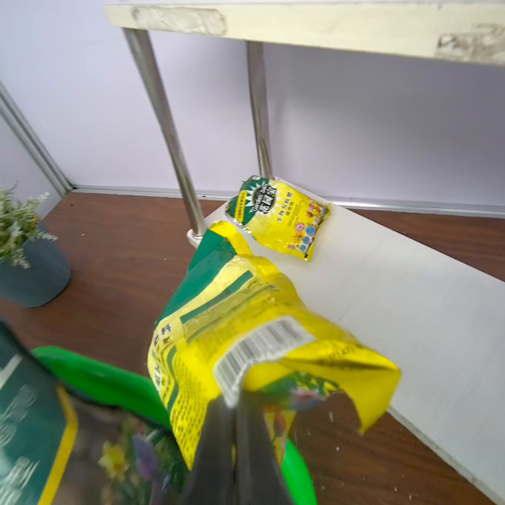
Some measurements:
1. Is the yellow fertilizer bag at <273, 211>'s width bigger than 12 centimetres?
nope
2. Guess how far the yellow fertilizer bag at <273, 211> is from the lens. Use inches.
16.0
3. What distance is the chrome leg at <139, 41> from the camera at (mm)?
270
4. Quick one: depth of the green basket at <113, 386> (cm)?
30.5
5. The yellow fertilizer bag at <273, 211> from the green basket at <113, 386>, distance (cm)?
29.0
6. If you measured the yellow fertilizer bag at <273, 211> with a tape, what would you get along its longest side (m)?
0.129
